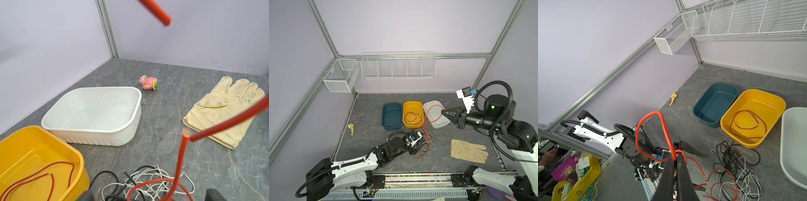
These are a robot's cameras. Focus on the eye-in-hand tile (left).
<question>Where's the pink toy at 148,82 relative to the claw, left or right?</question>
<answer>Right!</answer>
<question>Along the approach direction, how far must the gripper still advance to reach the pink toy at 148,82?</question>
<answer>43.4 centimeters from the fingertips.</answer>
